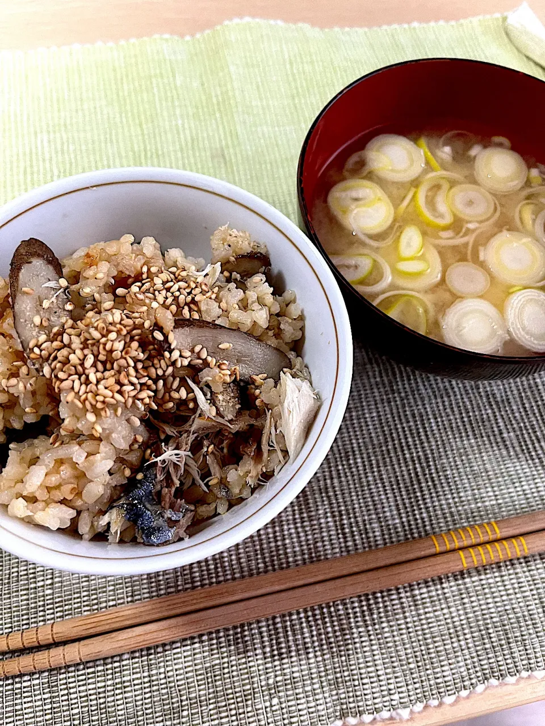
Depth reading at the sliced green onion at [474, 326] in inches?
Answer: 11.5
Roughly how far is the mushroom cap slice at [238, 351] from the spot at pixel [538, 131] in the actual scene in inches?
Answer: 6.3
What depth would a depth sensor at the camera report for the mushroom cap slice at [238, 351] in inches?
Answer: 9.8
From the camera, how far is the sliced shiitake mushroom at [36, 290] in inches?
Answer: 9.6
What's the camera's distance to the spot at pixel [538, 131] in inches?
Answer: 12.8
